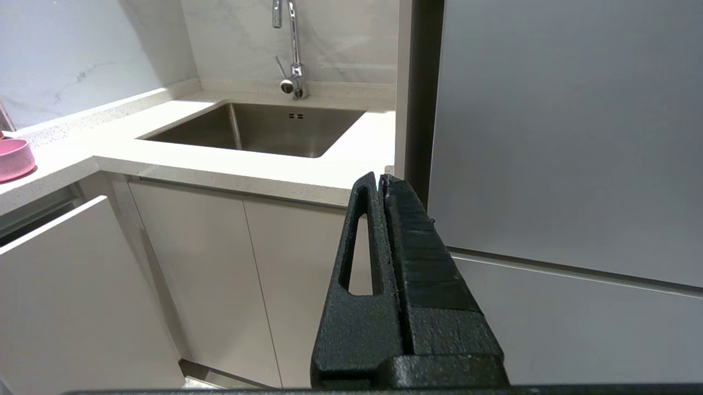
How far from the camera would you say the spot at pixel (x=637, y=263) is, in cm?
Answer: Roughly 45.3 centimeters.
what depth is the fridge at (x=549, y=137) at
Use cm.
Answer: 42.3 centimeters or so.
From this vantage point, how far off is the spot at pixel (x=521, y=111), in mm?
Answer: Close to 422 millimeters.
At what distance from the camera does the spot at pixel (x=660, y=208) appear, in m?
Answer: That's 0.416 meters.
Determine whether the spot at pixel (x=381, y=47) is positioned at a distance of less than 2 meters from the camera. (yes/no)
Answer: Yes.
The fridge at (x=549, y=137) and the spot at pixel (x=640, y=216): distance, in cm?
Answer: My estimate is 14.8 centimeters.
